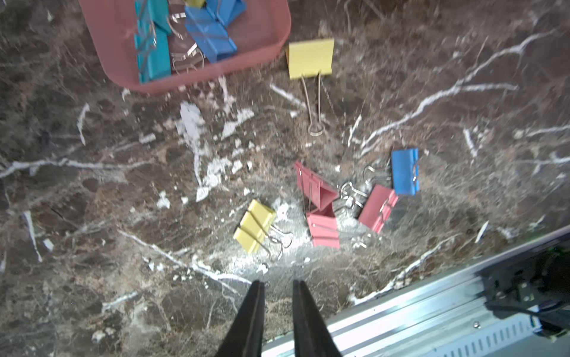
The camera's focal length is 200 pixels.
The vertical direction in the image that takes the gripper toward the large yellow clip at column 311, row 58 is up.
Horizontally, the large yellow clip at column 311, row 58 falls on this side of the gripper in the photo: right
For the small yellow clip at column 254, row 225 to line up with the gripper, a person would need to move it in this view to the right.
